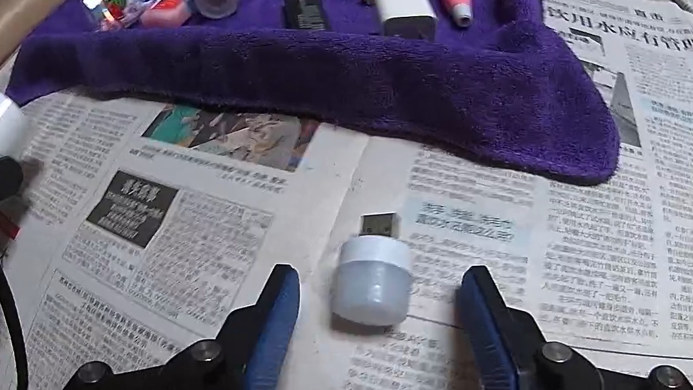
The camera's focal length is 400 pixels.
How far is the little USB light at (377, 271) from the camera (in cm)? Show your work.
Real size ≈ 2.2 cm
Edges: (334, 271), (410, 271)
Size in pixels = 410 - 334 = 76 px
Depth = focal length · real size / size in pixels = 400 · 2.2 / 76 = 11.6 cm
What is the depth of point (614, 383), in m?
0.07
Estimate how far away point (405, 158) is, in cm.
15.9
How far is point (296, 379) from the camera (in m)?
0.11
